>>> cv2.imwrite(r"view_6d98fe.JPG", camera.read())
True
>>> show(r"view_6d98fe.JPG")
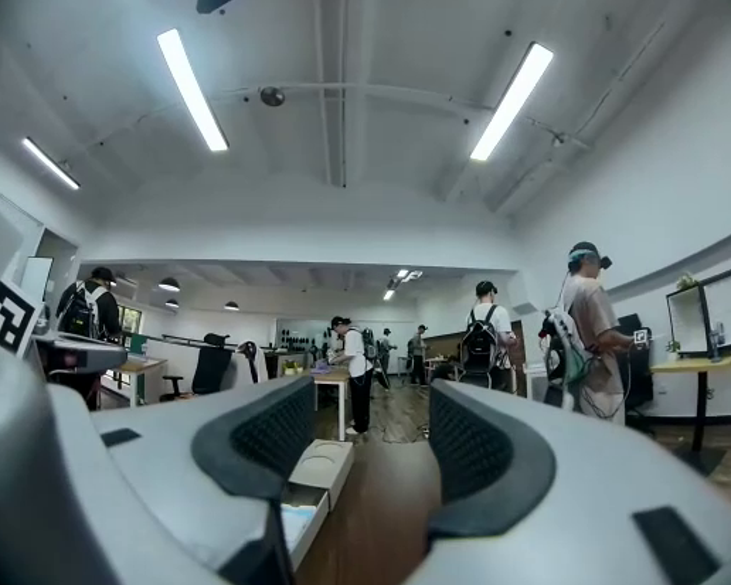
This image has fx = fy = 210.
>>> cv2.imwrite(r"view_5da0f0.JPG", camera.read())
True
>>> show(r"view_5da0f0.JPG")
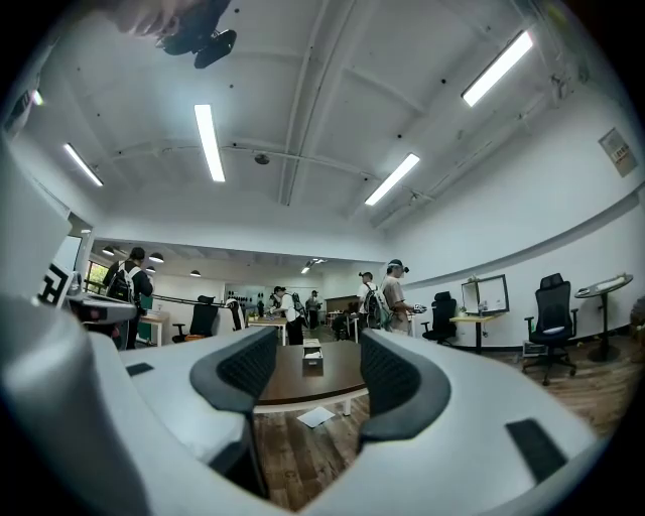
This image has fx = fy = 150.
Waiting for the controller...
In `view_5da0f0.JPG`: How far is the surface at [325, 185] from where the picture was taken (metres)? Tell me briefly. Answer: 3.09 m from the camera.
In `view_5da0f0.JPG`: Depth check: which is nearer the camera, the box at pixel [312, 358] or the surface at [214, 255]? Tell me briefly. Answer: The box at pixel [312, 358], it seems.
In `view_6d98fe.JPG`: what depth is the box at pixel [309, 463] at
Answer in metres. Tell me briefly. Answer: 0.44 m.
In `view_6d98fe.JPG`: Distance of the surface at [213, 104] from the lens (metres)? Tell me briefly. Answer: The surface at [213, 104] sits about 1.65 m away.
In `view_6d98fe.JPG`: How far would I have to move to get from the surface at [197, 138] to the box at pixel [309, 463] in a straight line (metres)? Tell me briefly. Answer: It comes to 3.74 m.
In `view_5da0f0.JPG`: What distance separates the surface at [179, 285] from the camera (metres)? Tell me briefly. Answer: Depth: 4.79 m.
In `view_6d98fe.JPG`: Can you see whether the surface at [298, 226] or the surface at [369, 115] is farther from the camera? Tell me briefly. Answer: Looks like the surface at [298, 226].
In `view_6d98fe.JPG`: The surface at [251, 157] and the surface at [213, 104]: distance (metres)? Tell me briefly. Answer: It's about 0.95 m.
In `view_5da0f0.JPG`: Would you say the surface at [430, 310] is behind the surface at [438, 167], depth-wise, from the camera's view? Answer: yes
